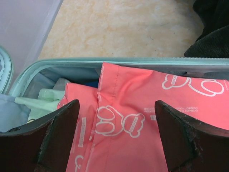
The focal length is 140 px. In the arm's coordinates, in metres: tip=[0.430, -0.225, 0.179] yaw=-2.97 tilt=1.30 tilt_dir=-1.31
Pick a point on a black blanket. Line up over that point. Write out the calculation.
Black blanket: pixel (211, 35)
Spot straight below the gripper: (125, 111)
Offset right in the picture ≈ 0.120 m
Offset up in the picture ≈ 0.094 m
Picture right, in the arm's axes = (cos(yaw), sin(yaw)) = (cos(-2.97), sin(-2.97)) = (-0.985, -0.171)
Picture up, in the arm's axes = (-sin(yaw), cos(yaw)) = (0.171, -0.985)
Move = offset right · picture right + offset up · picture up = 0.120 · (-0.985, -0.171) + 0.094 · (0.171, -0.985) = (-0.102, -0.113) m
New position = tip + move = (0.430, -0.225) + (-0.102, -0.113) = (0.328, -0.338) m
Length of the move = √((-0.102)² + (-0.113)²) = 0.152 m
Lined up before the move (within 0.02 m)? 0.152 ≥ 0.02, so no
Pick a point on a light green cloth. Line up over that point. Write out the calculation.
Light green cloth: pixel (47, 98)
Spot straight below the gripper: (125, 111)
Offset right in the picture ≈ -0.136 m
Offset up in the picture ≈ 0.031 m
Picture right, in the arm's axes = (cos(yaw), sin(yaw)) = (cos(-2.97), sin(-2.97)) = (-0.985, -0.171)
Picture up, in the arm's axes = (-sin(yaw), cos(yaw)) = (0.171, -0.985)
Move = offset right · picture right + offset up · picture up = -0.136 · (-0.985, -0.171) + 0.031 · (0.171, -0.985) = (0.139, -0.007) m
New position = tip + move = (0.430, -0.225) + (0.139, -0.007) = (0.569, -0.232) m
Length of the move = √(0.139² + (-0.007)²) = 0.139 m
Lined up before the move (within 0.02 m)? 0.139 ≥ 0.02, so no
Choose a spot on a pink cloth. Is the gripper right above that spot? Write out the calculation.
Pink cloth: pixel (143, 93)
Spot straight below the gripper: (125, 111)
Offset right in the picture ≈ 0.025 m
Offset up in the picture ≈ 0.019 m
Picture right, in the arm's axes = (cos(yaw), sin(yaw)) = (cos(-2.97), sin(-2.97)) = (-0.985, -0.171)
Picture up, in the arm's axes = (-sin(yaw), cos(yaw)) = (0.171, -0.985)
Move = offset right · picture right + offset up · picture up = 0.025 · (-0.985, -0.171) + 0.019 · (0.171, -0.985) = (-0.021, -0.023) m
New position = tip + move = (0.430, -0.225) + (-0.021, -0.023) = (0.409, -0.248) m
Length of the move = √((-0.021)² + (-0.023)²) = 0.031 m
Lined up (within 0.02 m)? 0.031 ≥ 0.02, so no
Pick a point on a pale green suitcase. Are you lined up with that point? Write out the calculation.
Pale green suitcase: pixel (143, 61)
Spot straight below the gripper: (125, 111)
Offset right in the picture ≈ 0.027 m
Offset up in the picture ≈ 0.072 m
Picture right, in the arm's axes = (cos(yaw), sin(yaw)) = (cos(-2.97), sin(-2.97)) = (-0.985, -0.171)
Picture up, in the arm's axes = (-sin(yaw), cos(yaw)) = (0.171, -0.985)
Move = offset right · picture right + offset up · picture up = 0.027 · (-0.985, -0.171) + 0.072 · (0.171, -0.985) = (-0.014, -0.076) m
New position = tip + move = (0.430, -0.225) + (-0.014, -0.076) = (0.416, -0.301) m
Length of the move = √((-0.014)² + (-0.076)²) = 0.077 m
Lined up (within 0.02 m)? 0.077 ≥ 0.02, so no
